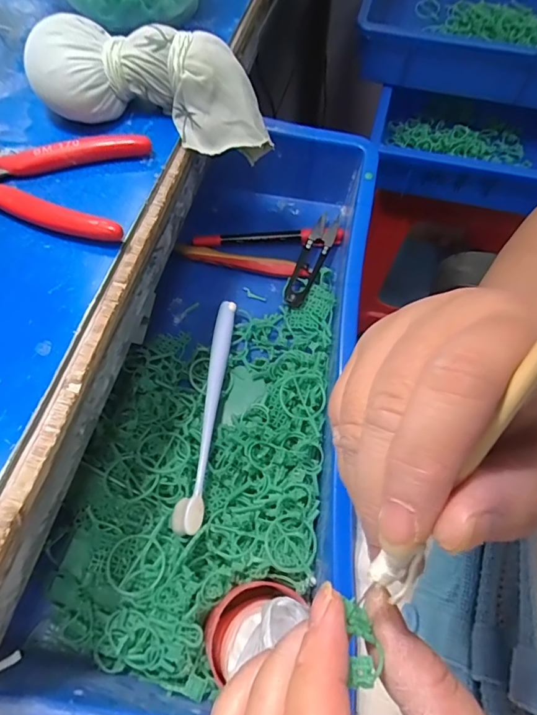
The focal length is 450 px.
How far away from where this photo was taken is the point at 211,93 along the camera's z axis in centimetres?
27.2

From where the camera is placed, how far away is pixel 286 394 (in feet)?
1.20

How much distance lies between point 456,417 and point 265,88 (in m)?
1.01

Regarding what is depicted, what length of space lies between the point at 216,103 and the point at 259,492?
0.26 metres

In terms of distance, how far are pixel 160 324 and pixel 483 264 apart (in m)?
0.30

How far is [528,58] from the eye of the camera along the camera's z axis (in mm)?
526

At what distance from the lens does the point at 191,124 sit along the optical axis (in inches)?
11.24

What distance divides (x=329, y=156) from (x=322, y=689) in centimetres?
38.6

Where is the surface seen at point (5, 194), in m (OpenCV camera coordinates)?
(-0.145, -0.090, 0.249)

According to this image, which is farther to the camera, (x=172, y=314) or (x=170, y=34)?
(x=172, y=314)

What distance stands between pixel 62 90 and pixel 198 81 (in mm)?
78

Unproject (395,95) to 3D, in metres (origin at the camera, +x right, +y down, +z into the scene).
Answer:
(0.176, -0.364, 0.629)

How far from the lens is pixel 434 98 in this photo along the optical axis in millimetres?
616

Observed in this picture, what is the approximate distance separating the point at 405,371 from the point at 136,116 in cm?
26.5

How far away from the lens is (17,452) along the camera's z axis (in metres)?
0.20

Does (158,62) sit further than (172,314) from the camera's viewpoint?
No

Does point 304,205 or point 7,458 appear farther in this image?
point 304,205

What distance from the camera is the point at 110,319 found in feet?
0.77

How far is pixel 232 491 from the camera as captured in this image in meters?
0.33

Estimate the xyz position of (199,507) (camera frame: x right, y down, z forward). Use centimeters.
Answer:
(-4.6, 9.9, 29.9)

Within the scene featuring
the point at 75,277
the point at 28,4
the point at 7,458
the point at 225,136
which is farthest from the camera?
the point at 28,4

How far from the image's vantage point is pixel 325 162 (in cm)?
40.3

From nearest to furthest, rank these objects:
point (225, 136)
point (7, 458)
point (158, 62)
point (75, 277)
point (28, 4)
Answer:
point (7, 458), point (75, 277), point (158, 62), point (225, 136), point (28, 4)
